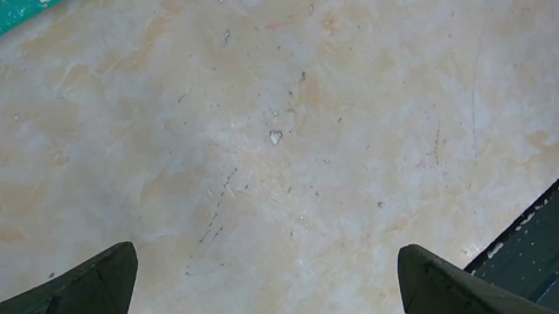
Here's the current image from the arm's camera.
Which way along the left-right axis of the frame is the hand from the dark base rail at (537, 256)?
Left

Will moving the gripper forward by 7 cm undershoot the dark base rail at (537, 256) at the fingertips? (yes/no)
Yes

